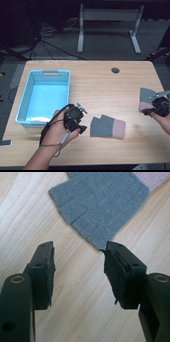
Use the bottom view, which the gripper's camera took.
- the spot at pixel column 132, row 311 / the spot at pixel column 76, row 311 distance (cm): 6.4
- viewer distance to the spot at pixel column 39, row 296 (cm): 8.1
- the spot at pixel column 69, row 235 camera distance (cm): 17.9
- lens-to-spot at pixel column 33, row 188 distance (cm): 17.9
